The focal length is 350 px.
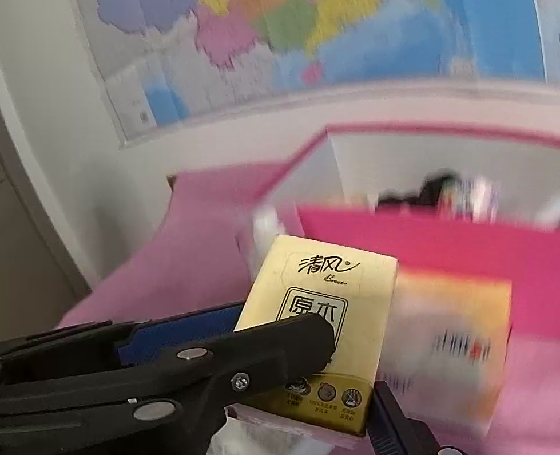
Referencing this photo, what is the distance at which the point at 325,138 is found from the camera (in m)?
0.40

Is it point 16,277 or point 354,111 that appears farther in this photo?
point 16,277

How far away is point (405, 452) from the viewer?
66 millimetres

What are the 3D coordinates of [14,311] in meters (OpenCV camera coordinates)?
(-1.041, 0.263, 1.060)

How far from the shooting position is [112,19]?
1.805 feet

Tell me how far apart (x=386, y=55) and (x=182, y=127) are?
38.7cm

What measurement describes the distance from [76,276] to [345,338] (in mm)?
1490

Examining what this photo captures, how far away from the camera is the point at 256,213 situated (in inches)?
9.05

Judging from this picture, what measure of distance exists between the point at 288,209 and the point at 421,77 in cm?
25.2

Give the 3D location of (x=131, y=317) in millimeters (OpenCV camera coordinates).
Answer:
(-173, 97, 372)

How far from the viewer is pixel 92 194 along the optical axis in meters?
0.98

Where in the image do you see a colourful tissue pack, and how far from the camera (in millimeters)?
(454, 342), 163 millimeters

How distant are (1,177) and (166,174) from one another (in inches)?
34.94

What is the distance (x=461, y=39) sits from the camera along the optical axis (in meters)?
0.30

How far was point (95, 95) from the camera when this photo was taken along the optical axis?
0.71 metres

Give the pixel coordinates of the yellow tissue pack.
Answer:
(323, 307)

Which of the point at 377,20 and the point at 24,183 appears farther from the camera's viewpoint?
the point at 24,183

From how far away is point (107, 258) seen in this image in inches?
46.78

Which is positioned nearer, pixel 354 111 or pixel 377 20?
pixel 377 20
